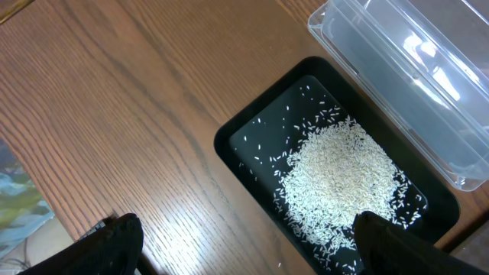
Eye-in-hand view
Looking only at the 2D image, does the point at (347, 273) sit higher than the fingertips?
no
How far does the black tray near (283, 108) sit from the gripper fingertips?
approx. 27.3cm
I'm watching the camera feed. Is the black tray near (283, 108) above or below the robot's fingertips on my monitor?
above
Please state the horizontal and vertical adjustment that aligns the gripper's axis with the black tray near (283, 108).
right by 5.2cm, then down by 4.5cm
